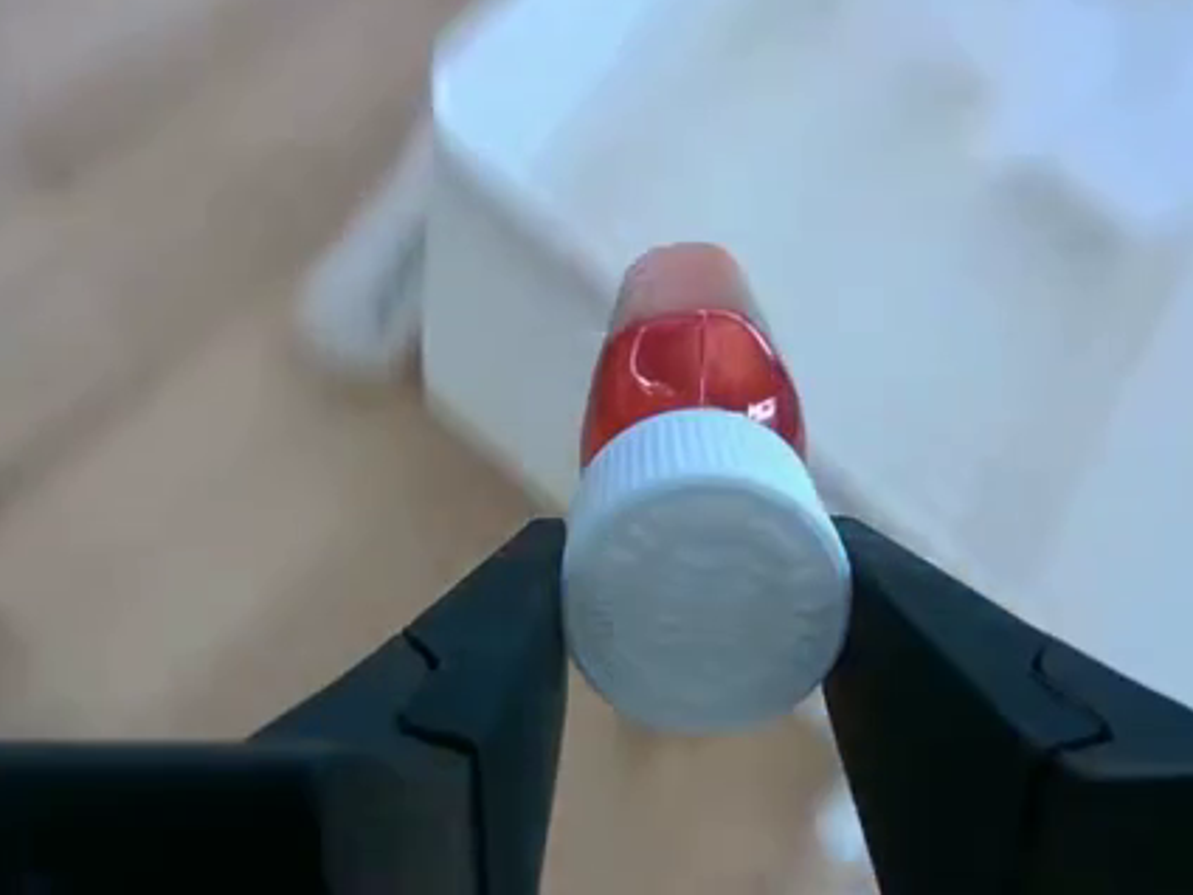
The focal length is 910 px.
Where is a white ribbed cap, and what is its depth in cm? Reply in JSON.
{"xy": [702, 558], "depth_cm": 8.8}
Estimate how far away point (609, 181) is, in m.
0.48
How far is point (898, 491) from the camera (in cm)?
47.7
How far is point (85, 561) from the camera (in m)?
0.36
